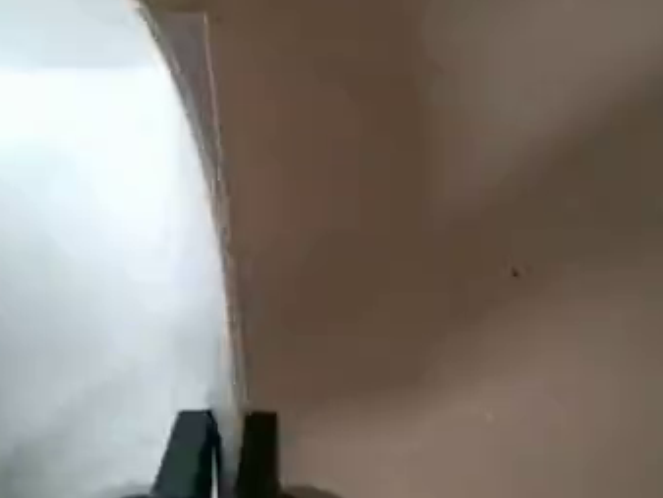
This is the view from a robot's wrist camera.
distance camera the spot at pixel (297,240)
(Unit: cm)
That's 24.8 centimeters.
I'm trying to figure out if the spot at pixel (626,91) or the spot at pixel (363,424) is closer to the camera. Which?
I'd say the spot at pixel (626,91).
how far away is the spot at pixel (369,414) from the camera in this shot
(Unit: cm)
The depth is 25.9 centimeters.
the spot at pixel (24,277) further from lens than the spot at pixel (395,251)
no
